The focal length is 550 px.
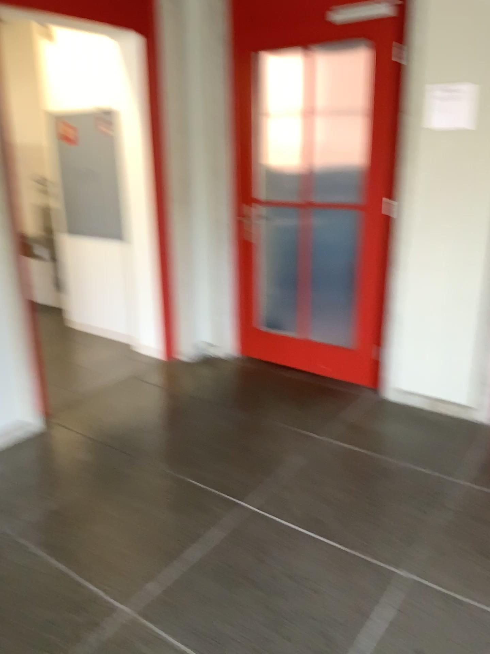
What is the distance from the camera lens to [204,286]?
3.82 m

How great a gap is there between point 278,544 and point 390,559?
0.41 metres

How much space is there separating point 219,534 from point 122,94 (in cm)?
283

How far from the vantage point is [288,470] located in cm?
256

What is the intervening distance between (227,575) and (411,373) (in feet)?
5.64

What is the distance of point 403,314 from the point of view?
309 centimetres

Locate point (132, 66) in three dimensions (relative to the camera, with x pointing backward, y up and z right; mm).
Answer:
(-3438, 1621, -711)

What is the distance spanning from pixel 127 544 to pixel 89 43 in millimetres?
3283

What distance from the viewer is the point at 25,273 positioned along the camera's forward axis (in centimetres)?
279

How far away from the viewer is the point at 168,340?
3.92 m

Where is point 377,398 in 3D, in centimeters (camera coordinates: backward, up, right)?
(-330, -44, 79)

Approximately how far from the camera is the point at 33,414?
2932mm

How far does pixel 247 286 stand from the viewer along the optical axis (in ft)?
12.4

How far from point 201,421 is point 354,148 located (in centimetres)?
177

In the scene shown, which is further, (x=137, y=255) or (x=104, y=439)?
(x=137, y=255)

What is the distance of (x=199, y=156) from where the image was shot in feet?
11.6

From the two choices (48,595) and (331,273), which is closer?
(48,595)

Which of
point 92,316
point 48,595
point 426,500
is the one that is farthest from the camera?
point 92,316

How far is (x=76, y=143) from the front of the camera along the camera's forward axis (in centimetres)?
408

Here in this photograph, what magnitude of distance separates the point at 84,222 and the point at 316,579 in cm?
327

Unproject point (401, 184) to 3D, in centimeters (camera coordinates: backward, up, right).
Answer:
(-296, 76, 83)

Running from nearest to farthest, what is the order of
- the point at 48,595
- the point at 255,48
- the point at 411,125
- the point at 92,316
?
the point at 48,595 < the point at 411,125 < the point at 255,48 < the point at 92,316

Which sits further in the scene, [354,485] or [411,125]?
[411,125]
